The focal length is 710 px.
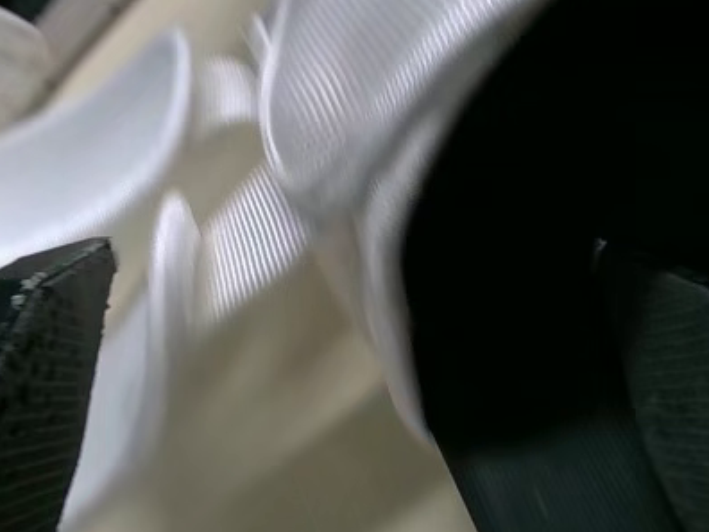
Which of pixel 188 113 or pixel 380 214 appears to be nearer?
pixel 380 214

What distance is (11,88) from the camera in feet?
1.006

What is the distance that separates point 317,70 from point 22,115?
27.9 centimetres

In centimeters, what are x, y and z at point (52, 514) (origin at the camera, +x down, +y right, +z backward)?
(2.6, -3.2, -7.4)

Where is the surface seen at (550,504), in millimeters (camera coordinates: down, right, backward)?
(29, 24, -92)

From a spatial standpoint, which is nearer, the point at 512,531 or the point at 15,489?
the point at 15,489

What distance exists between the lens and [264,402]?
15.8cm

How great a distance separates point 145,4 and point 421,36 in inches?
9.32

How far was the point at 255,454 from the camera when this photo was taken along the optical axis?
0.508 feet

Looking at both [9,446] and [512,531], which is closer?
[9,446]

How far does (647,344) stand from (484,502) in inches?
1.15

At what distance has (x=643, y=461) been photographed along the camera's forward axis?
0.295ft

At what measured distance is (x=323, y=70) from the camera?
0.087 meters

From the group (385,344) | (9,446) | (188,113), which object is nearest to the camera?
(9,446)

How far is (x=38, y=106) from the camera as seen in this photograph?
0.315 meters

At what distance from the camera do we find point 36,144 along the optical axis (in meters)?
0.153

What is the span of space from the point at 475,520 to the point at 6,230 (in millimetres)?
105

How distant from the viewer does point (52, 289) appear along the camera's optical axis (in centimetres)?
7.3

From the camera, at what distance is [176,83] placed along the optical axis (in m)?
0.130

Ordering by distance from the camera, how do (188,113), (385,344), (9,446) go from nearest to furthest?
(9,446) → (385,344) → (188,113)

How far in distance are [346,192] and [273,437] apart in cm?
8.9

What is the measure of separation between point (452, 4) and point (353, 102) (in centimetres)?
1.5

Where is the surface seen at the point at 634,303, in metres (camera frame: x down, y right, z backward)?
(0.004, 0.034, -0.090)
